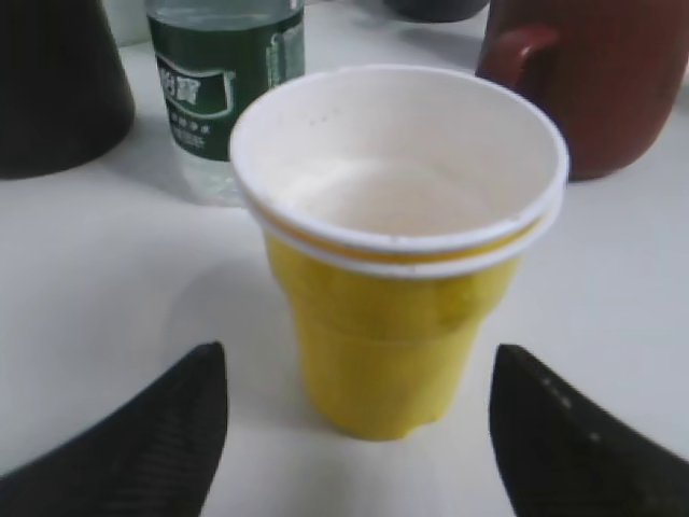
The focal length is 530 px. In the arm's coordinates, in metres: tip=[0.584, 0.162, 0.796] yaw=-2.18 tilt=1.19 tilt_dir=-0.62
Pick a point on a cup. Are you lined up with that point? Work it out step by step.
Cup: at (355, 367)
Spot straight below the gripper: (356, 396)
Error right in the picture: about 0.000 m
Error up in the picture: about 0.006 m
Picture right, in the arm's axes = (cos(yaw), sin(yaw)) = (cos(-2.18), sin(-2.18)) = (-0.572, -0.820)
Picture up, in the arm's axes = (-sin(yaw), cos(yaw)) = (0.820, -0.572)
Move = error right * picture right + error up * picture up = 0.000 * (-0.572, -0.820) + 0.006 * (0.820, -0.572) = (0.005, -0.003) m
New position = tip + move = (0.584, 0.162) + (0.005, -0.003) = (0.589, 0.159) m
Distance to move = sqrt(0.005^2 + (-0.003)^2) = 0.006 m
Lined up (within 0.02 m)? 0.006 < 0.02, so yes
